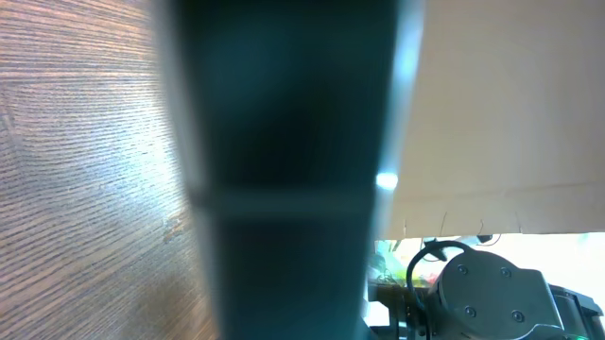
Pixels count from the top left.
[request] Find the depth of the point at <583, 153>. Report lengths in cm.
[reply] 81.1 cm
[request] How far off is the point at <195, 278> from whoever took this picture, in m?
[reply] 0.229 m
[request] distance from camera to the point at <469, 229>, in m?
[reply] 0.937 m
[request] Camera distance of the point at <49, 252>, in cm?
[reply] 14.2 cm
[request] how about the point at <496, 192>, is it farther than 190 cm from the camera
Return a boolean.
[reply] false
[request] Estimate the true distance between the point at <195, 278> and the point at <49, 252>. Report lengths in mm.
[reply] 104 mm
